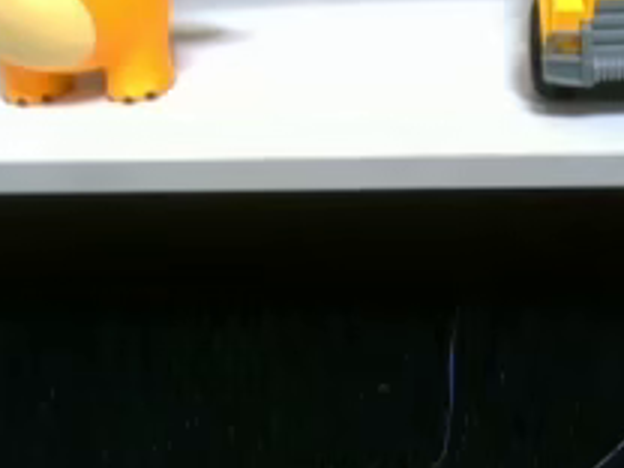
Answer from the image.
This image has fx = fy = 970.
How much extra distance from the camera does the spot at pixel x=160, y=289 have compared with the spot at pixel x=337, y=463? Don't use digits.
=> Eleven centimetres.
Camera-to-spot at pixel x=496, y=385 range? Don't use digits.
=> Thirty-four centimetres.
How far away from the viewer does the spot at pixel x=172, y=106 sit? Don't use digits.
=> Thirty-six centimetres.
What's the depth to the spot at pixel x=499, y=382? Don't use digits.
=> Thirty-four centimetres.
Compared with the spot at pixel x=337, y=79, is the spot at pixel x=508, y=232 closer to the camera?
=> No.
